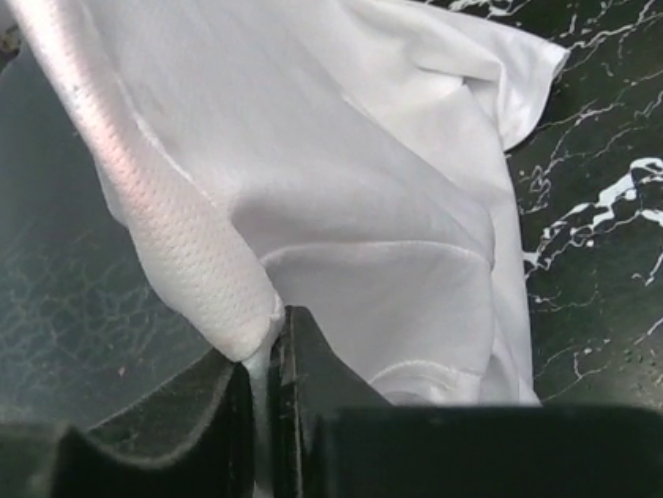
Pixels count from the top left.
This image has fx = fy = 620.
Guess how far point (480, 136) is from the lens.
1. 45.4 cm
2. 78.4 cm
1
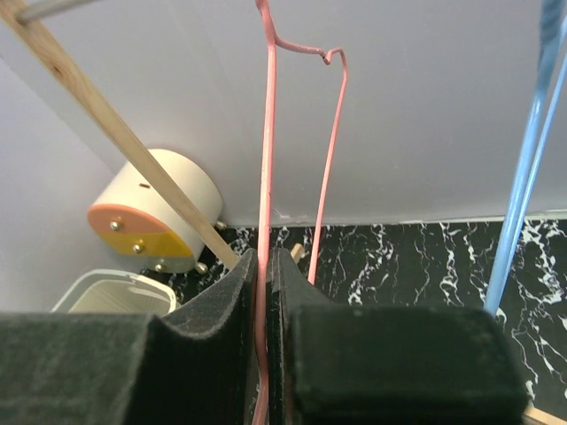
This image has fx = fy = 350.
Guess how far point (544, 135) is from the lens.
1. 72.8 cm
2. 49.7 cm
2
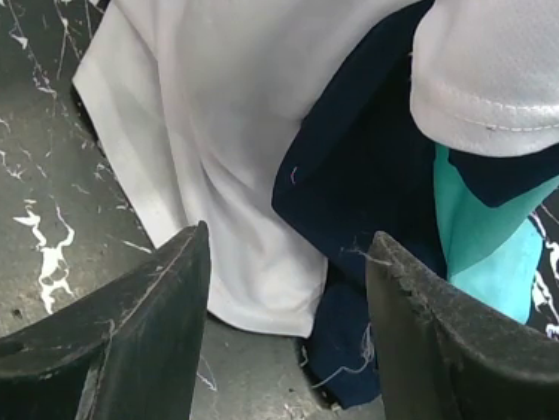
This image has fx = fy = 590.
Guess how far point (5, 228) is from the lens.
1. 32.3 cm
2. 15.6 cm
1
